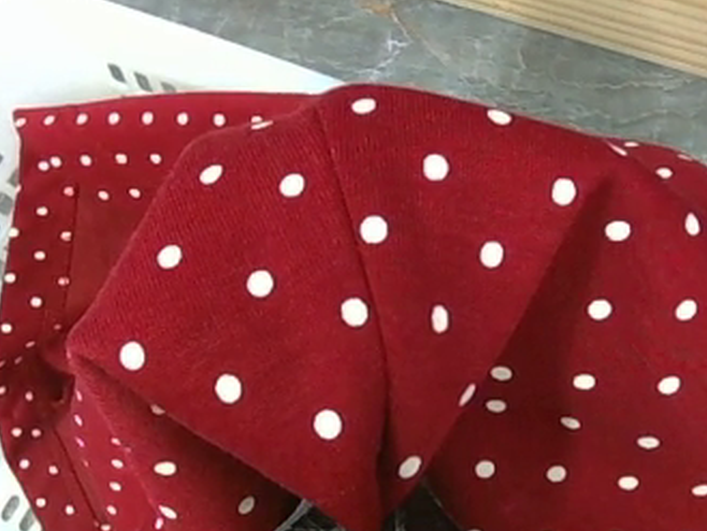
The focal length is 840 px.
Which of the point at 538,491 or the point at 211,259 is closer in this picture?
the point at 211,259

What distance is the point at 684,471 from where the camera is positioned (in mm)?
134

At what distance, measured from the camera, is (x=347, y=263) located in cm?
11.3

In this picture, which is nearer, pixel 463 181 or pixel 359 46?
pixel 463 181

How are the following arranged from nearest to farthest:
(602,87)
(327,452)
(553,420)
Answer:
(327,452), (553,420), (602,87)

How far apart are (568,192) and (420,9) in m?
0.284

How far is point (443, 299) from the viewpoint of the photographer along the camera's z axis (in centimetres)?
11.5

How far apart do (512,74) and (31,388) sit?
0.233 metres

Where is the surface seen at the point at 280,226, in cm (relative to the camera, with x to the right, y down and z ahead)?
(-1.0, -0.5, 11.5)

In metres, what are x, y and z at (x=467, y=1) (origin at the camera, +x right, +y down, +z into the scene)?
(0.050, -0.115, 0.378)

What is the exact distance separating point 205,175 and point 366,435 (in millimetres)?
42

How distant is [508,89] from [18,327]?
21.7cm

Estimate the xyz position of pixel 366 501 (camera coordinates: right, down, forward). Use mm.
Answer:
(2, 31, 106)

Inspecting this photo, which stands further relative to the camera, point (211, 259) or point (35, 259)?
point (35, 259)

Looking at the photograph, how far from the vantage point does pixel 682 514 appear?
0.136 metres

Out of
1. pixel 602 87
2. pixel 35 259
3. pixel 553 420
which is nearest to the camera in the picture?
pixel 553 420

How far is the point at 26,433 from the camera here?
12.49 inches

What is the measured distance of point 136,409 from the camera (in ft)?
0.376

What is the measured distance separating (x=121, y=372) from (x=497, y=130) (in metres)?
0.062

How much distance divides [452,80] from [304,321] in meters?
0.276

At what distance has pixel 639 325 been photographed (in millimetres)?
127

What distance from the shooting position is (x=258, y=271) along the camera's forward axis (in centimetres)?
11.3

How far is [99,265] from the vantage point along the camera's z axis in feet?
0.958
